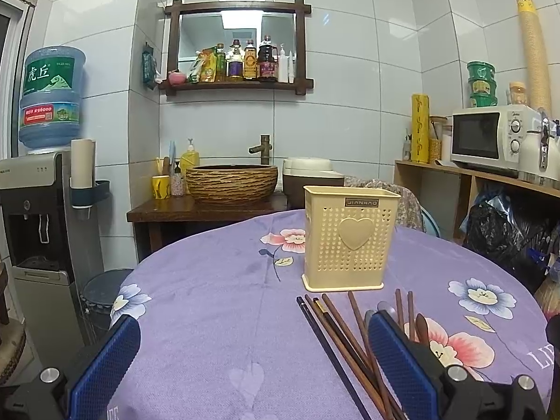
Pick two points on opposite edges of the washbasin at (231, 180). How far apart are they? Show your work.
Real span ≈ 14.2 cm
Edge pixels: (231, 164), (232, 203)
Span in pixels = sqrt((232 - 231)^2 + (203 - 164)^2) = 39 px
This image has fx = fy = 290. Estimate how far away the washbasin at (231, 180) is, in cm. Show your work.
Distance from the camera = focal length * real span / span in pixels = 290 * 14.2 / 39 = 105.6 cm
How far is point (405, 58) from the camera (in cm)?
124.1
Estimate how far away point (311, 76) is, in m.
1.284
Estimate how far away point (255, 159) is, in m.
1.398
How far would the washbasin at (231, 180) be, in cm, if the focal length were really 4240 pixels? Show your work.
Distance from the camera = focal length * real span / span in pixels = 4240 * 14.2 / 39 = 1543.8 cm
